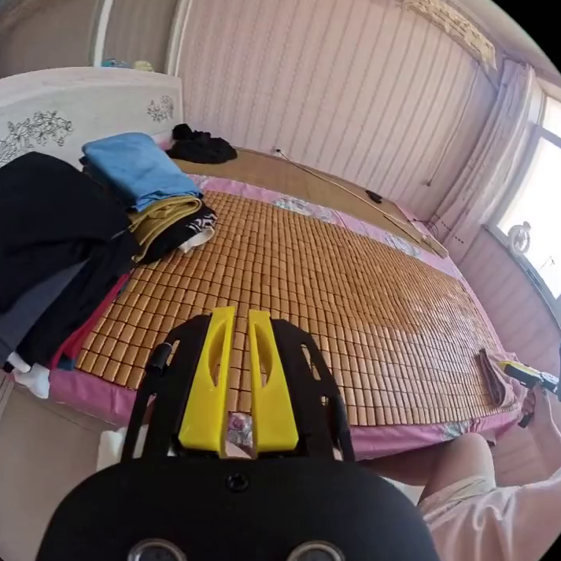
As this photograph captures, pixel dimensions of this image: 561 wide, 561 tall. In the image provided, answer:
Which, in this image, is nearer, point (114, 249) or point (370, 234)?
point (114, 249)

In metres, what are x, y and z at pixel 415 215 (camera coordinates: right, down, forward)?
(1.494, -0.742, 2.204)

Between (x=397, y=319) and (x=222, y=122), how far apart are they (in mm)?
2137

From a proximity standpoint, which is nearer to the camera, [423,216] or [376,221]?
[376,221]

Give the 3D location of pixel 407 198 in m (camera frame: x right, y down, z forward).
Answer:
(1.462, -0.946, 2.264)

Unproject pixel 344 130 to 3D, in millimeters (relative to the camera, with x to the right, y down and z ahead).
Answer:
(649, -1440, 1858)

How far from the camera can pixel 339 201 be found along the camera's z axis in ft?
4.916

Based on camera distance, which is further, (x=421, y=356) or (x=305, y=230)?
(x=305, y=230)

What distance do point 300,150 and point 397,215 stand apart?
1.079 meters

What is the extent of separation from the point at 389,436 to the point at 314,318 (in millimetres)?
363

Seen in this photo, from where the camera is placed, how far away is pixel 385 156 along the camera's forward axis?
78.69 inches

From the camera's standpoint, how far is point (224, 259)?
651 millimetres

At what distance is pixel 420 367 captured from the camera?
0.602m

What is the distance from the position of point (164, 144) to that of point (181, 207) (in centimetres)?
137.0

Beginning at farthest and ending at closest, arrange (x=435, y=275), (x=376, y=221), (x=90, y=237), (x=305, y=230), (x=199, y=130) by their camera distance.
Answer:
(x=199, y=130) > (x=376, y=221) > (x=435, y=275) > (x=305, y=230) > (x=90, y=237)

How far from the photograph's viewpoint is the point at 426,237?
1.654 meters

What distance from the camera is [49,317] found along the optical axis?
0.212 metres

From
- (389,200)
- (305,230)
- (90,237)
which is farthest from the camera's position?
(389,200)

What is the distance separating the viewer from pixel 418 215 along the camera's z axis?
7.734 feet

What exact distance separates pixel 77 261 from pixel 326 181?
1.886 metres

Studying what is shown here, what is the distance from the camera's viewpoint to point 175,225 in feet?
1.760

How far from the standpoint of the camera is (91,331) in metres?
0.351

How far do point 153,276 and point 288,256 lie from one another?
17.32 inches
